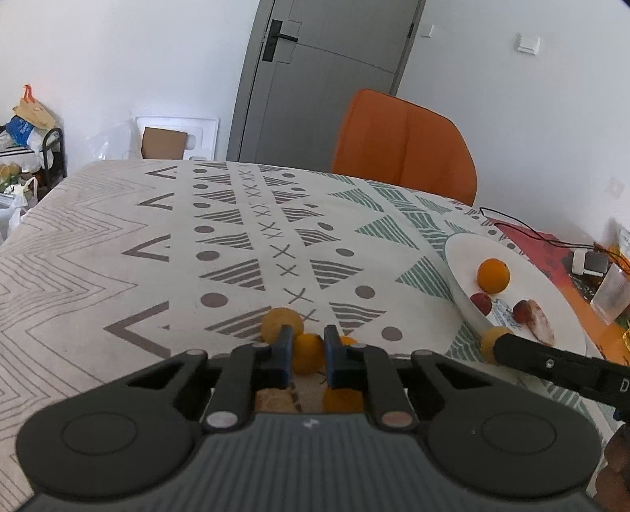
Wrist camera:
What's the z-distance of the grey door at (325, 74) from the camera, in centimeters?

140.3

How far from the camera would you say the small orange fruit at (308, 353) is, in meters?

0.149

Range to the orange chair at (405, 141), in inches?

30.0

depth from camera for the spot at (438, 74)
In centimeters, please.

121.7

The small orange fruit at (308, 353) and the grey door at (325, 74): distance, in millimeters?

1627

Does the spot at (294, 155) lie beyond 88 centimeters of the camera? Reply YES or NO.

YES.

